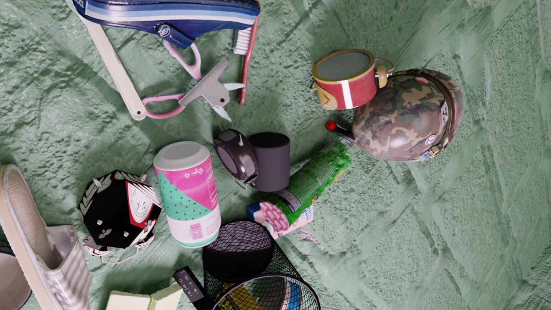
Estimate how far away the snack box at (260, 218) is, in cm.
83.7
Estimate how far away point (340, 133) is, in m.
0.875
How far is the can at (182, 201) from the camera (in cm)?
65.3
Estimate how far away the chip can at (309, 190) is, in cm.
79.8
